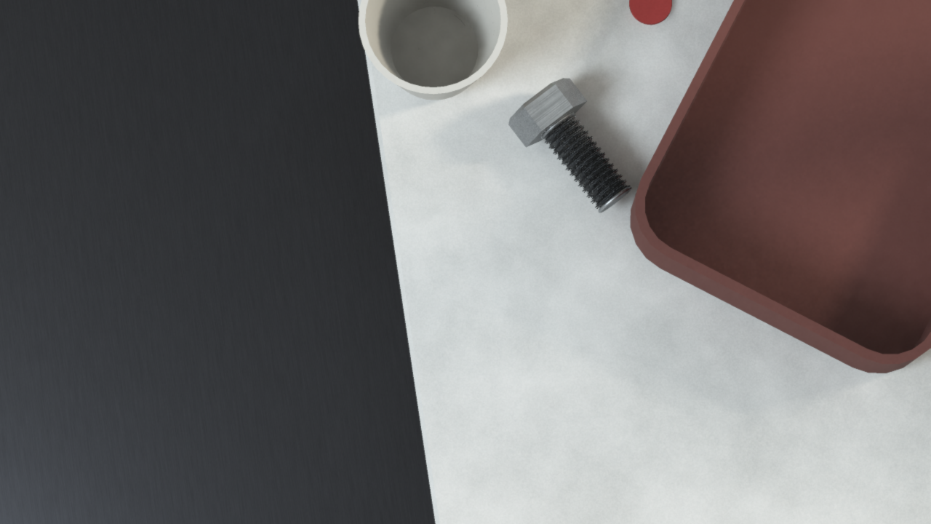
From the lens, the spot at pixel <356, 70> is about 2.5 m away.
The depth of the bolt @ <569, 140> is 1.6 m.
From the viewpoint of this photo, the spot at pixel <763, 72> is 1.7 m away.
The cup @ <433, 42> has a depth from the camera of 1.7 m.
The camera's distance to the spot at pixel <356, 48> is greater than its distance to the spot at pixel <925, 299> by 0.9 m.
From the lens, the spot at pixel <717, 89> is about 1.7 m away.
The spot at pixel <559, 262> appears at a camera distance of 1.7 m.
